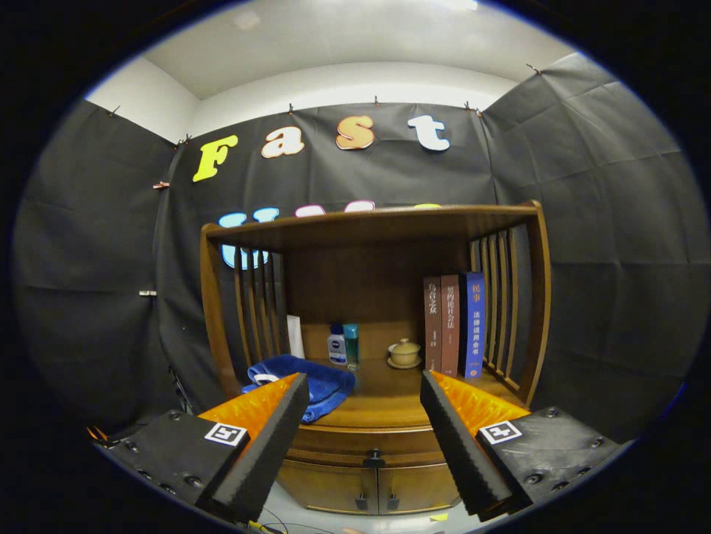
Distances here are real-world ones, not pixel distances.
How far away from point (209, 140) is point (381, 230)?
1.502 m

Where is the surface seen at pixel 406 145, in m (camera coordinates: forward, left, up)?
(1.072, -0.250, 0.711)

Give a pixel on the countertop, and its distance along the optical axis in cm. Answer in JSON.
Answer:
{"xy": [389, 404], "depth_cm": 38.2}

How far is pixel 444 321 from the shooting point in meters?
0.468

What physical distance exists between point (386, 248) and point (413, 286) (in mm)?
139

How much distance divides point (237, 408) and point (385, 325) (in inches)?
22.95

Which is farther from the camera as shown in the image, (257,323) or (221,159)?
(221,159)

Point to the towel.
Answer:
(312, 382)

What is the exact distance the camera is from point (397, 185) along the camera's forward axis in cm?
104.9

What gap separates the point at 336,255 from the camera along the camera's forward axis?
26.53 inches

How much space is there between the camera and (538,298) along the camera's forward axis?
0.941ft

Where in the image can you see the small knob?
(373, 460)

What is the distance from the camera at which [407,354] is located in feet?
1.742

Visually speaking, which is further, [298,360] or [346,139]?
[346,139]

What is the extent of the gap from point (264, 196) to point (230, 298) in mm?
572

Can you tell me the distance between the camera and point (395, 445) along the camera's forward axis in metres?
0.290

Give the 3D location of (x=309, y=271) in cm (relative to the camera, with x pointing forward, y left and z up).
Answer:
(68.4, 13.2, -1.5)

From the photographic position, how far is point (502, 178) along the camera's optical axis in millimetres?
989

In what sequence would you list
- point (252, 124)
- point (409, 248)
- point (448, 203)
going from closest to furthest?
point (409, 248) < point (448, 203) < point (252, 124)

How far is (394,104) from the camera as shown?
1.116m
